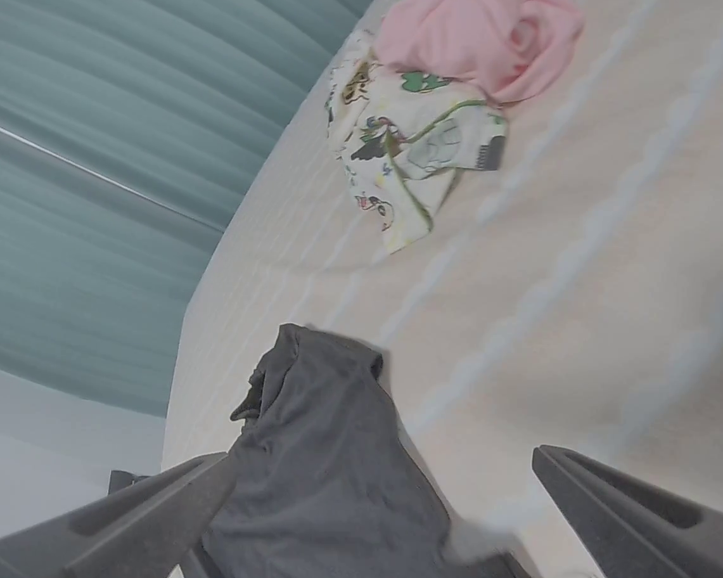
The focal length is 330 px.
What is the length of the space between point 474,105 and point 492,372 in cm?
19.6

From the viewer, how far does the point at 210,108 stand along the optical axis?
1256 mm

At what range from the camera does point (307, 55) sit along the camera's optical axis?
124.7cm

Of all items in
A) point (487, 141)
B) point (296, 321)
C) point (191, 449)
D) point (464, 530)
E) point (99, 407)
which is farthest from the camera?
point (99, 407)

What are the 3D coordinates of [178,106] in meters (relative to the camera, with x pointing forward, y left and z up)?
(1.206, 0.794, 0.783)

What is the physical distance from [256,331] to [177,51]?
1338mm

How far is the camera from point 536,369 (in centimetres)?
15.4

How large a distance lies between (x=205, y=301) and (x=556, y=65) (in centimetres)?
107.6

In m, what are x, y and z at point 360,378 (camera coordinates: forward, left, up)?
(0.248, 0.001, -0.069)

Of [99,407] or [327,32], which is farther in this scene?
[99,407]

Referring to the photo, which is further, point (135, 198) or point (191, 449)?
point (135, 198)

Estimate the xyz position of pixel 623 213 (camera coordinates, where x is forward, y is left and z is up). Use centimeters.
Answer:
(14.1, -13.7, 4.0)

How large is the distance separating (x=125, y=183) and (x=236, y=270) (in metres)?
1.040

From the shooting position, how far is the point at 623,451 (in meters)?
0.106

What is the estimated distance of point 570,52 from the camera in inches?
7.77

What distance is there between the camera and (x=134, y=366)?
1887 millimetres

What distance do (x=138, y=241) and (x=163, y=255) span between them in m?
0.149

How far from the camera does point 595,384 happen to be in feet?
0.418

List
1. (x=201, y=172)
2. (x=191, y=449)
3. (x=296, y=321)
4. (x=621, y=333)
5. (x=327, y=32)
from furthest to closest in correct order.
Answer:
1. (x=201, y=172)
2. (x=327, y=32)
3. (x=191, y=449)
4. (x=296, y=321)
5. (x=621, y=333)

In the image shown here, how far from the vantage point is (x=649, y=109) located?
139 mm

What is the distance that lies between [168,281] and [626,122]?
193.4 centimetres

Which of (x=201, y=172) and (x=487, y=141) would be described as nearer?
(x=487, y=141)

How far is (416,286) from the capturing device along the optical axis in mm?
250
